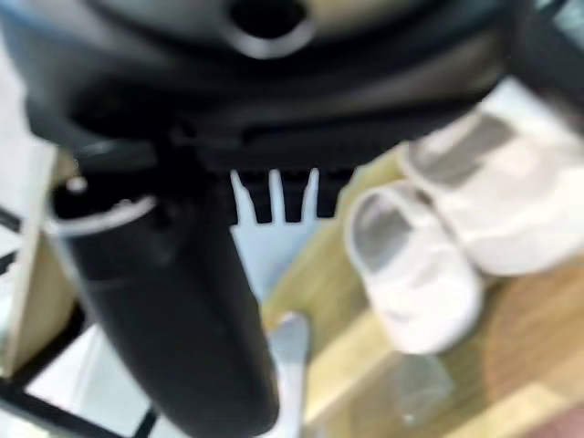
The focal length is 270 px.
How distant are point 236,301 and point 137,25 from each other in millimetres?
58

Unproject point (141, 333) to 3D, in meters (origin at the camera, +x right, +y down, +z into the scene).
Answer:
(-0.034, 0.024, 0.063)

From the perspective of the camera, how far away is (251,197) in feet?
0.448

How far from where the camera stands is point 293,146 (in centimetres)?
6.0

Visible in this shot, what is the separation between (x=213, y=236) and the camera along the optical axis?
0.066m

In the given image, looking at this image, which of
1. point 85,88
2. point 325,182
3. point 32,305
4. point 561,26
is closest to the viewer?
point 85,88

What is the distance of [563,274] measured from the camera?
0.919 feet

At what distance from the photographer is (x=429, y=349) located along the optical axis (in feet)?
0.739

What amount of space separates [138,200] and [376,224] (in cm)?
28.9

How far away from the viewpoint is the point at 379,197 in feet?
1.016

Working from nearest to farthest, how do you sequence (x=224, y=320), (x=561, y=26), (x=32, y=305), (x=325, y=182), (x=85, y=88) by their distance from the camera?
(x=85, y=88) → (x=224, y=320) → (x=325, y=182) → (x=561, y=26) → (x=32, y=305)

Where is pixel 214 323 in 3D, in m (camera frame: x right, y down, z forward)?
(-0.019, 0.024, 0.067)

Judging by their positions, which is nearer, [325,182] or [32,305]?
[325,182]

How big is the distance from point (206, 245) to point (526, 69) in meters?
0.224

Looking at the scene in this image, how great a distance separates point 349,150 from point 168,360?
0.067m

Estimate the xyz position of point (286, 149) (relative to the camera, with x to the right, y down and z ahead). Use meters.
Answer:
(-0.001, -0.017, 0.061)

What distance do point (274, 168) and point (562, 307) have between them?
0.371m

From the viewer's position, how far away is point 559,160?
0.198m

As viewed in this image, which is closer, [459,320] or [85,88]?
[85,88]

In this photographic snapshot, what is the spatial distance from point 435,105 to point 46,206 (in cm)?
8.4

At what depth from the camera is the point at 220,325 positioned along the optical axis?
0.068 metres

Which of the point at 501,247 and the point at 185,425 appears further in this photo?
the point at 501,247

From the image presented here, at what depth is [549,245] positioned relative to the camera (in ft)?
0.586
